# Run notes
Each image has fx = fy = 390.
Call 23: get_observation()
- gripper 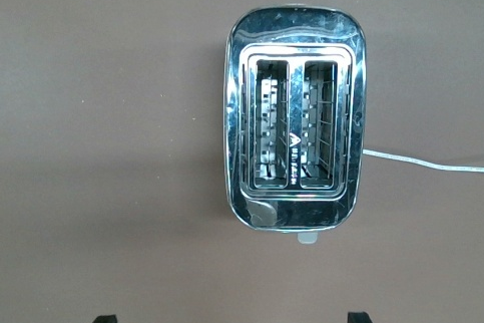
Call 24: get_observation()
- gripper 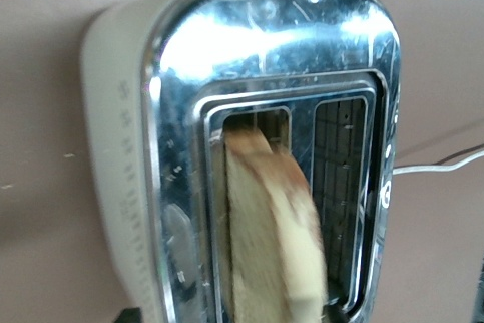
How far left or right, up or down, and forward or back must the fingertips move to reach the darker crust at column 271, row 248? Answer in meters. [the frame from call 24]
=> Right: 0.02 meters, then up: 0.03 meters, then forward: 0.01 meters.
